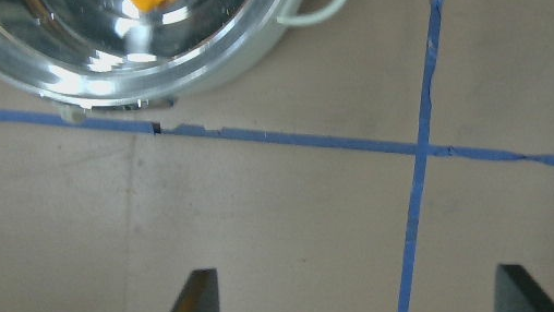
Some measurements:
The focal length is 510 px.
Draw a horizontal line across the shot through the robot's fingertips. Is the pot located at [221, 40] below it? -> No.
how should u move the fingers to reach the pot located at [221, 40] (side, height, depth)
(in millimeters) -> 67 mm to the left, 77 mm up, 144 mm forward.
